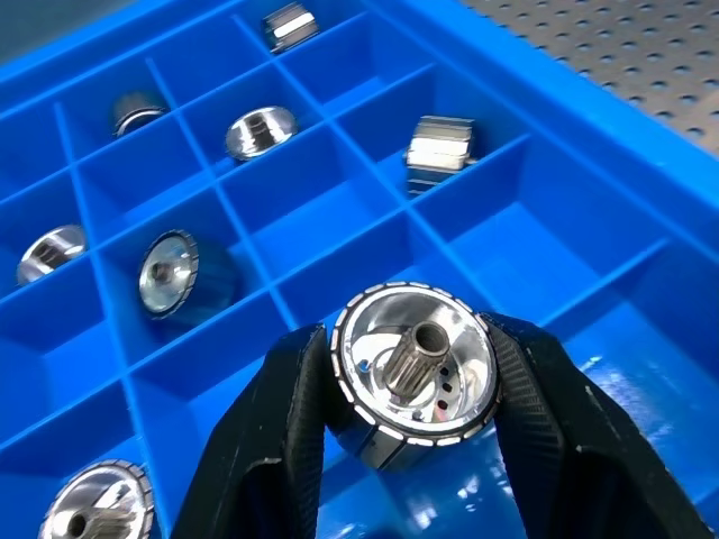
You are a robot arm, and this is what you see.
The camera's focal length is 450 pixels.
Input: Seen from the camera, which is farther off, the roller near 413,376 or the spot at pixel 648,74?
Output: The spot at pixel 648,74.
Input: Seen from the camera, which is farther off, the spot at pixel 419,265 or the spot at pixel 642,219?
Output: The spot at pixel 419,265.
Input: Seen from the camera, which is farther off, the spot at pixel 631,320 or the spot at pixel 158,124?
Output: The spot at pixel 158,124.
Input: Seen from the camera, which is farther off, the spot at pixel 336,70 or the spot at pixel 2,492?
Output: The spot at pixel 336,70.
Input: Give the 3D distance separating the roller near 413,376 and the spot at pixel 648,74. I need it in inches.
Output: 9.1 inches.
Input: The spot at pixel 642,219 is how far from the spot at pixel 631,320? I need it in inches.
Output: 1.5 inches.
